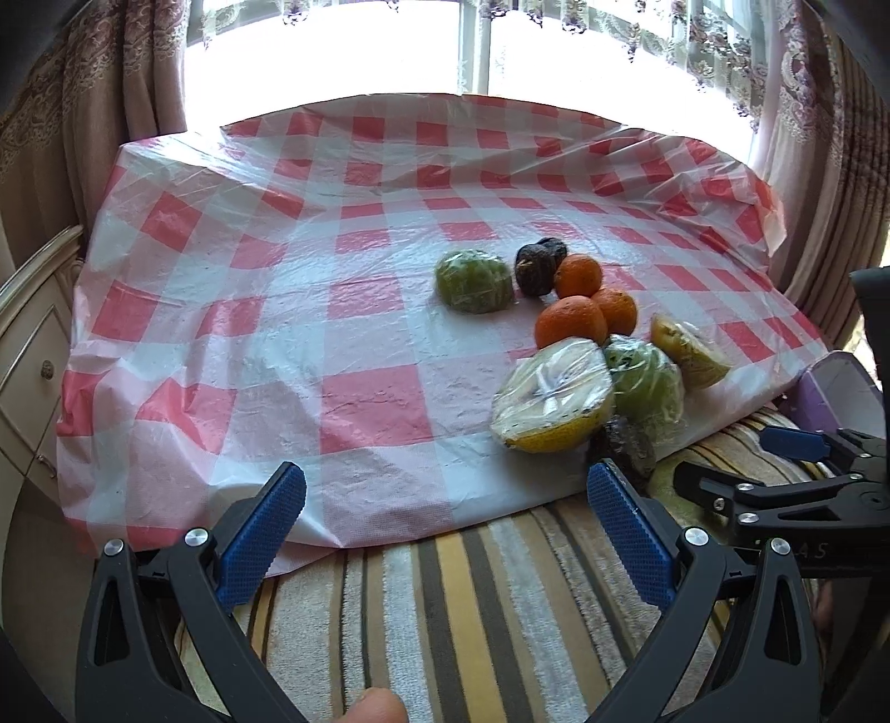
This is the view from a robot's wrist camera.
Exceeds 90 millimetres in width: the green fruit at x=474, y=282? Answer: No.
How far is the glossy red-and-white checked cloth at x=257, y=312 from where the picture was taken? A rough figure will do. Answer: Around 242 millimetres.
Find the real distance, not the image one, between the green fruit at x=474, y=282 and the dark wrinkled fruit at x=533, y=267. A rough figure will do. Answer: Around 46 millimetres.
